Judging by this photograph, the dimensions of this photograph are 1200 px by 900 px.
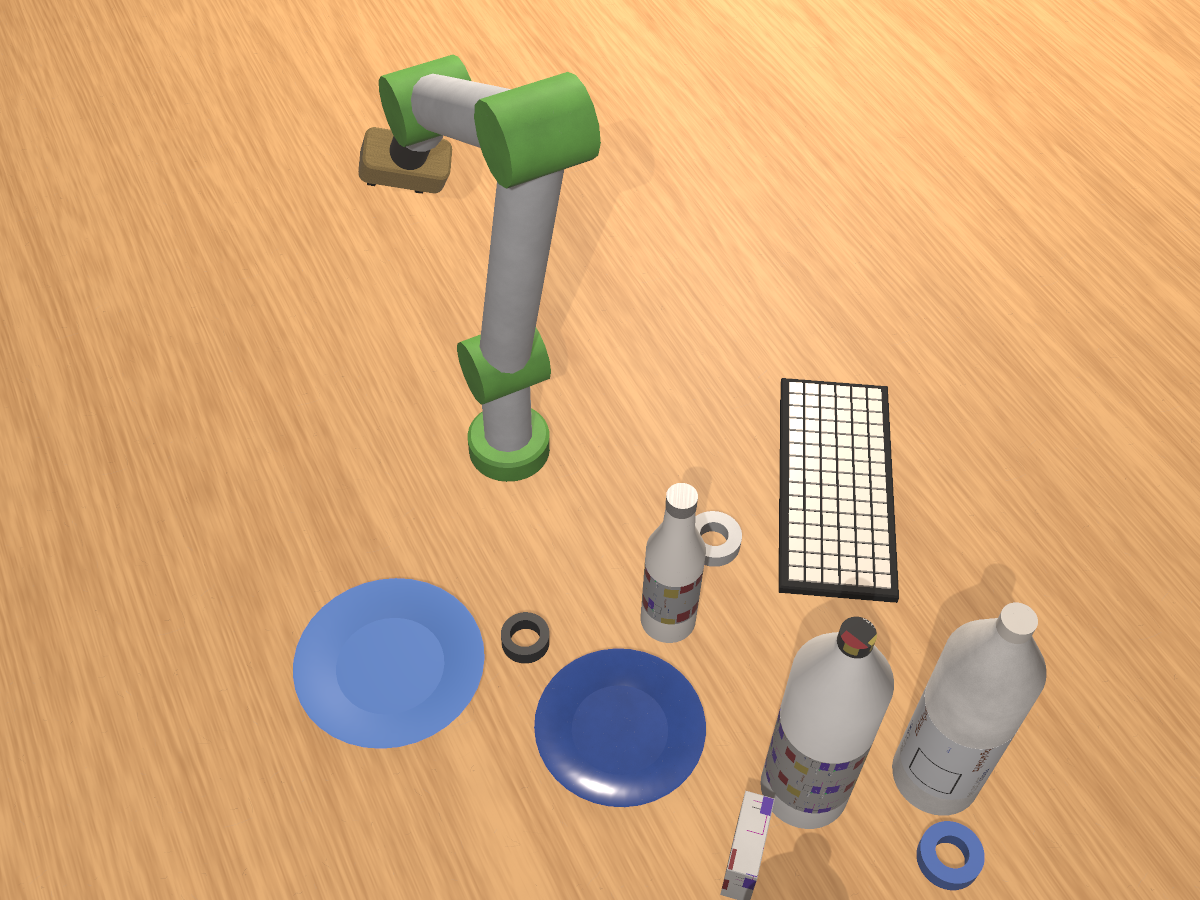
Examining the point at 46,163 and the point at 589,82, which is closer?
the point at 46,163

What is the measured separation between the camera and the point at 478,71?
78.53 inches

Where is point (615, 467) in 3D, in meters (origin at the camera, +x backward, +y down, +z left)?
(-1.552, 0.021, -0.018)

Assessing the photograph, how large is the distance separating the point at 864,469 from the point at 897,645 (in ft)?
0.728

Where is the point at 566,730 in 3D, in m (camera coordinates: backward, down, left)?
(-1.344, 0.285, 0.034)

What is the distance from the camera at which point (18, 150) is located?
187.1cm

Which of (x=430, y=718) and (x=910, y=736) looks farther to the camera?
(x=430, y=718)

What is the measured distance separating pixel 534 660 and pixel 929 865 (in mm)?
441

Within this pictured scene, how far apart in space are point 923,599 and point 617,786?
1.327 ft

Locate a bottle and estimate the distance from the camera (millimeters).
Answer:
(826,724), 1113 millimeters

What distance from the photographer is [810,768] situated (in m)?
1.186

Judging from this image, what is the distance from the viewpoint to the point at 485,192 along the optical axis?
1834mm

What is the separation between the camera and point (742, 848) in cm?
120.8

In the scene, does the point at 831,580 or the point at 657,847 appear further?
the point at 831,580

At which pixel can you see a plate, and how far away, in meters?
(620, 727), 1.349 meters

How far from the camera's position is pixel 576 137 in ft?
3.443

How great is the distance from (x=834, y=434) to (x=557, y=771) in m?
0.530

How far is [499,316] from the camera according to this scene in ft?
4.257

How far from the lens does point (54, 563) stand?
1.461 metres
